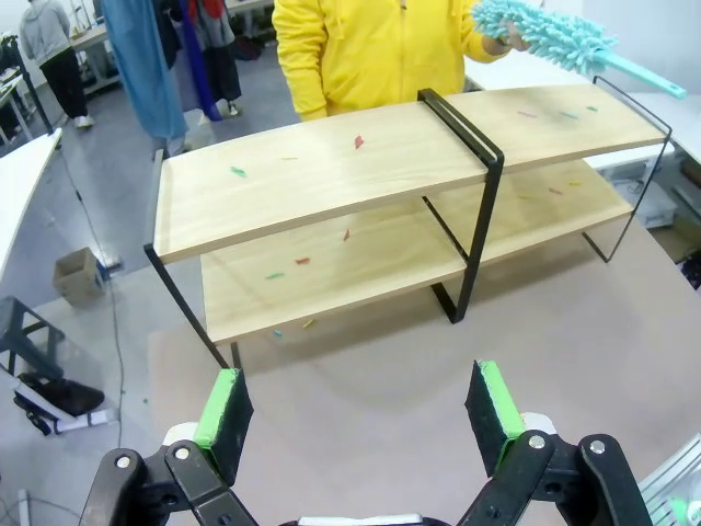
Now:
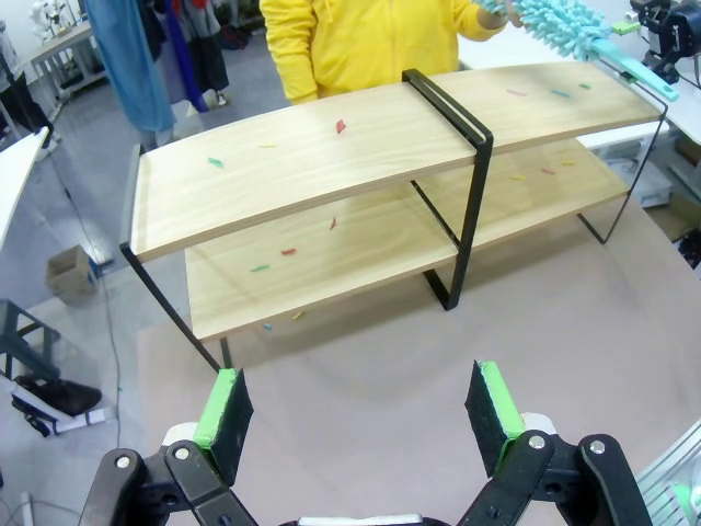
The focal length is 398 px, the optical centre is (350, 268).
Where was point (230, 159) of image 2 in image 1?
[252, 169]
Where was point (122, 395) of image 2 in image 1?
[124, 397]
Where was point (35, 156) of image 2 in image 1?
[48, 156]
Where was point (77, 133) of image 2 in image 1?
[88, 135]
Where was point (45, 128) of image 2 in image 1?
[59, 130]
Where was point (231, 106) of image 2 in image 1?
[243, 117]
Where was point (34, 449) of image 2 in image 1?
[34, 447]
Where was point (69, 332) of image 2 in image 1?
[74, 333]
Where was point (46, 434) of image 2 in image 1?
[47, 433]
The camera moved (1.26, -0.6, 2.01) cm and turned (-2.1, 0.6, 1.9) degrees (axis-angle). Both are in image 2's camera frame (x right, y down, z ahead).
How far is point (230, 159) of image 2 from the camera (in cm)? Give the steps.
Same point in image 1: (252, 169)
Lens distortion: too large to triangulate
Depth ≈ 45.8 cm
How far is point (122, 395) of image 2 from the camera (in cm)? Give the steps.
Same point in image 1: (124, 397)
Lens distortion: too large to triangulate
Depth ≈ 149.2 cm
